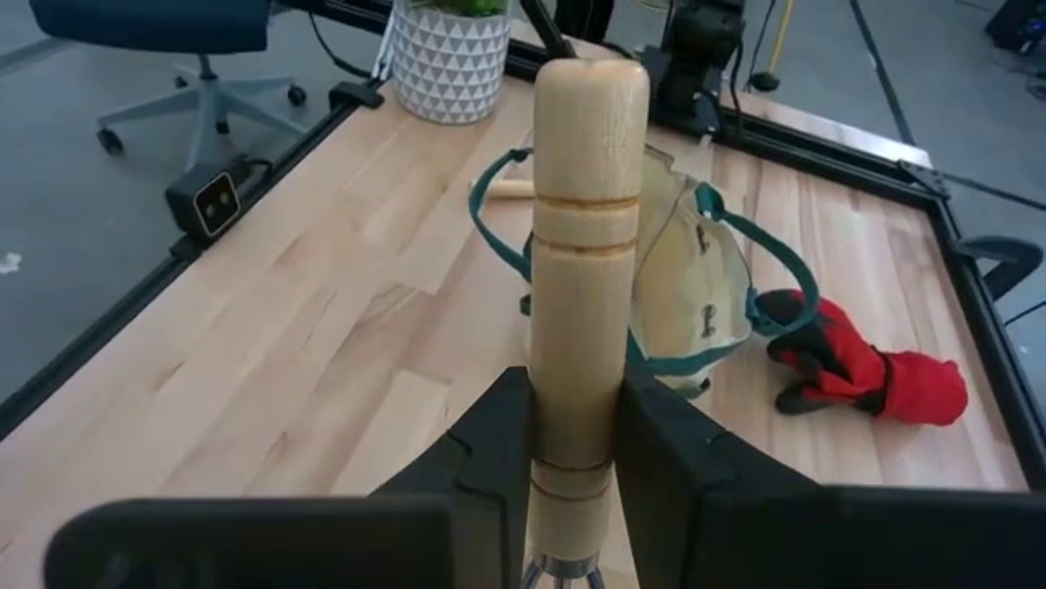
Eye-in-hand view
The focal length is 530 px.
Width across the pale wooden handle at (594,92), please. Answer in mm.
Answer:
16
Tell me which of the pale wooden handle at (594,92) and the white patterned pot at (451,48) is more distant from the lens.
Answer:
white patterned pot
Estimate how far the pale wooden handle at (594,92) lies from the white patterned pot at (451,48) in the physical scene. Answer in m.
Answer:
0.542
